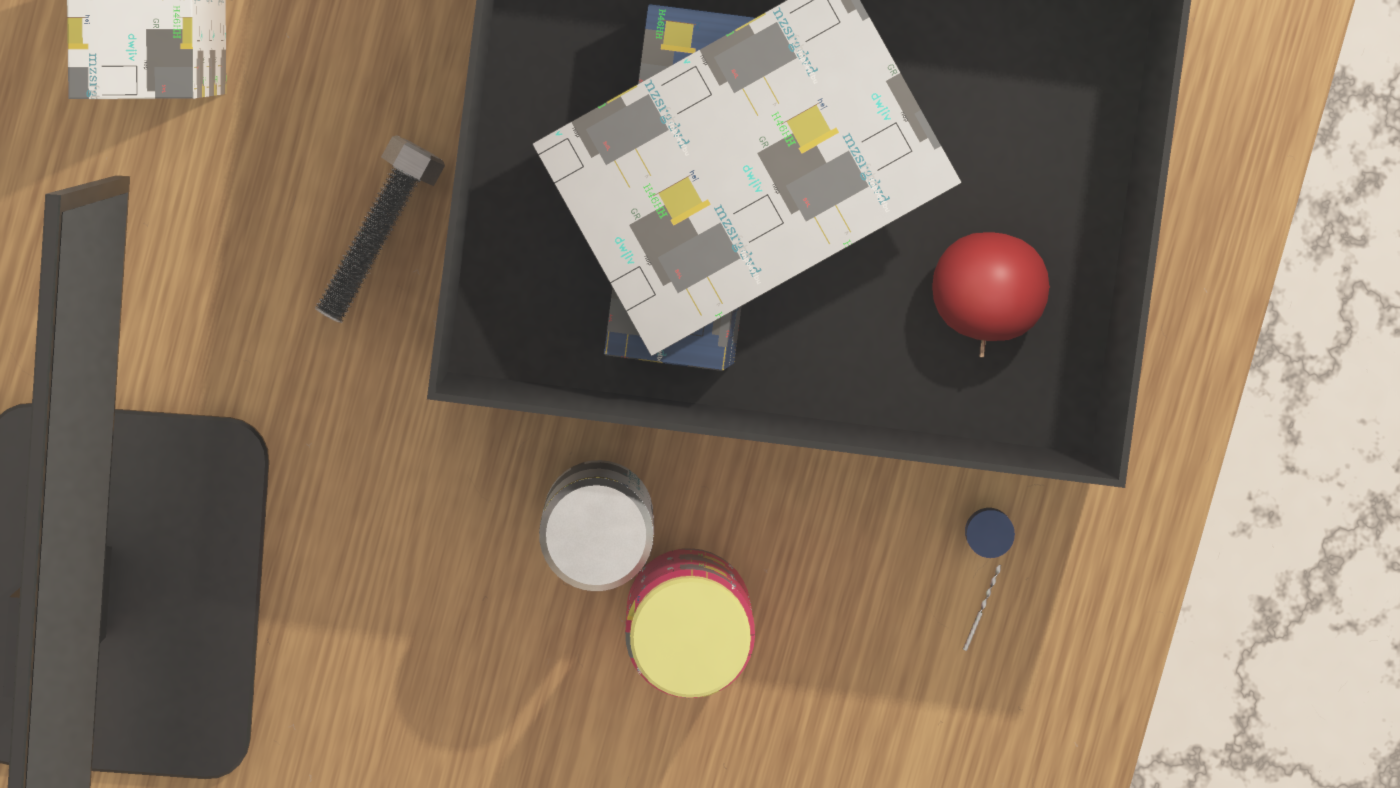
The camera is separated from the cap at (989,532) by 2.82m.
Looking through the camera, the jar at (689,623) is about 2.70m away.
From the viewpoint of this photo, the bolt at (379,222) is 2.80m away.
